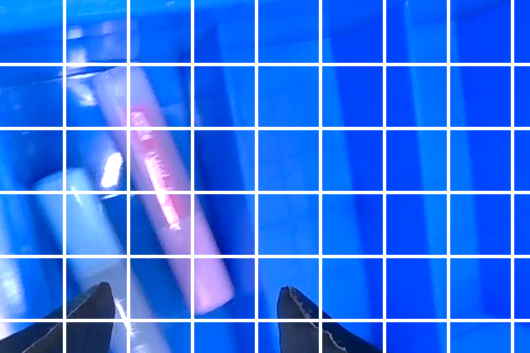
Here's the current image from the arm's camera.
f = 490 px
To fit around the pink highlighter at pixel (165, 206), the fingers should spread twenty-three millimetres.
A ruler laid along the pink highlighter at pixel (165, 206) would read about one hundred fourteen millimetres.
